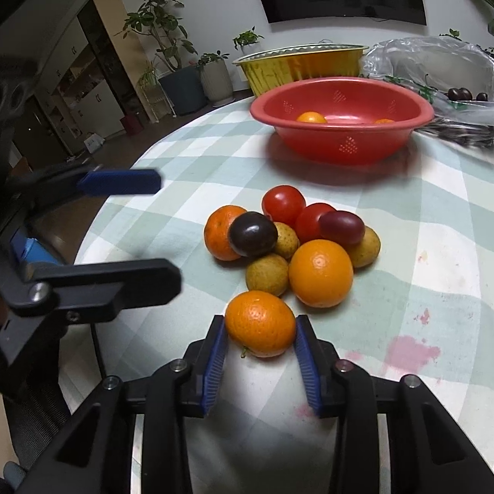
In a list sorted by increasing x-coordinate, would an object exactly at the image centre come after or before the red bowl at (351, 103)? Before
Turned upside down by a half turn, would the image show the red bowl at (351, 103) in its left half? Yes
